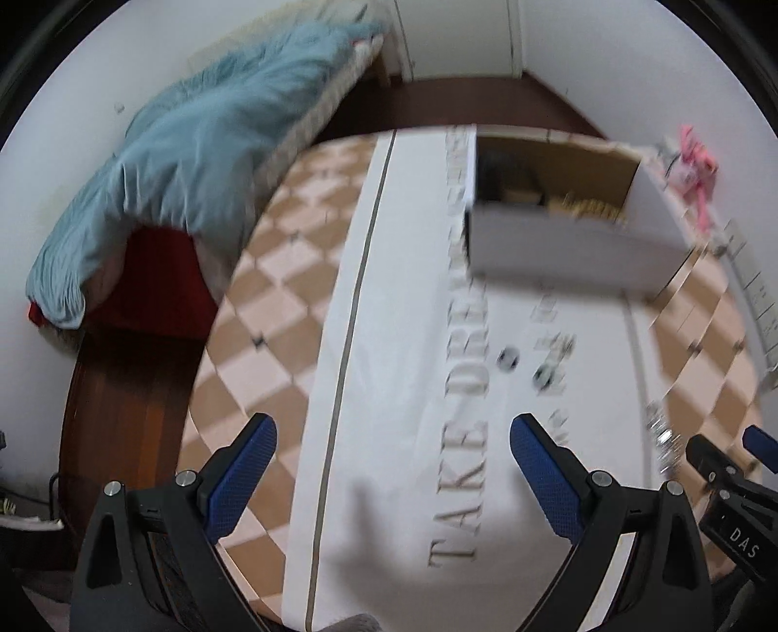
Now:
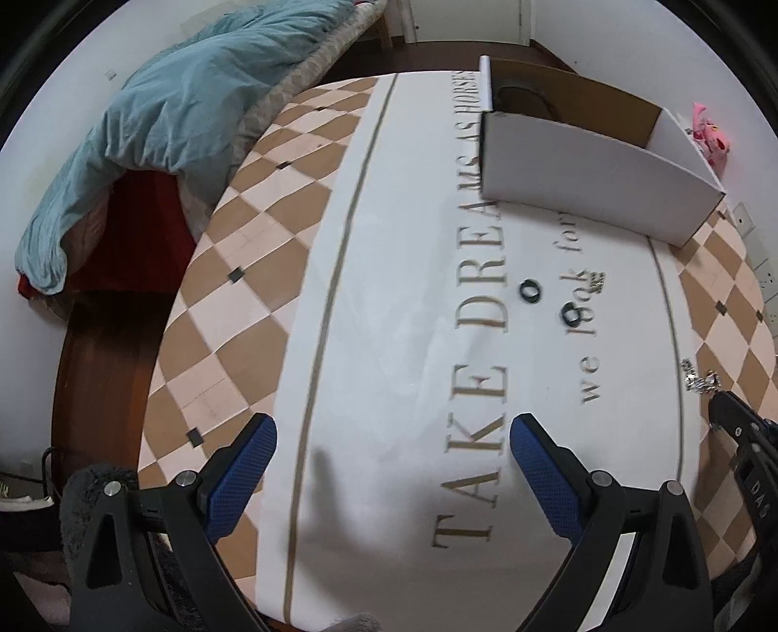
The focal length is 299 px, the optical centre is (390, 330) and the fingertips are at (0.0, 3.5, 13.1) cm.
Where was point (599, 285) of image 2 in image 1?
[571, 347]
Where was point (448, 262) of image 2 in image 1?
[440, 335]
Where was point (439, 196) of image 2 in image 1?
[432, 272]
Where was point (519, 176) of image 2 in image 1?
[501, 256]
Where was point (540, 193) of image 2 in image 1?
[521, 267]
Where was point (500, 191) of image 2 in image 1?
[485, 266]
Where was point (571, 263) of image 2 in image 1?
[546, 328]
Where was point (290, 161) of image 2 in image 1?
[300, 229]
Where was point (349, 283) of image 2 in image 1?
[357, 355]
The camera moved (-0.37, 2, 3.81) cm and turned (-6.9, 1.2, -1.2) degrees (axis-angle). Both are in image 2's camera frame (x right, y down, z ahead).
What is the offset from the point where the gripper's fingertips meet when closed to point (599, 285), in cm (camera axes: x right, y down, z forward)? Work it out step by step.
Match in image 1: (571, 347)
Lens distortion: too large to triangulate
Estimated depth ≈ 14.9 cm
Right of the camera ≈ 12.8 cm
Down from the camera ≈ -2.8 cm
Offset = (right, down, depth) - fingertips = (12.8, -2.8, 14.9) - (0.0, 3.5, 13.1) = (12.8, -6.3, 1.8) cm
Is that point where the fingertips would close? no
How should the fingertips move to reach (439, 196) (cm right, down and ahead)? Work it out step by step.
Match in image 1: (432, 272)
Lens distortion: too large to triangulate
Estimated depth ≈ 19.1 cm
Right of the camera ≈ 3.4 cm
Down from the camera ≈ -9.3 cm
Offset = (right, down, depth) - fingertips = (3.4, -9.3, 19.1) - (0.0, 3.5, 13.1) = (3.4, -12.8, 6.0) cm
Is that point where the fingertips would close? no
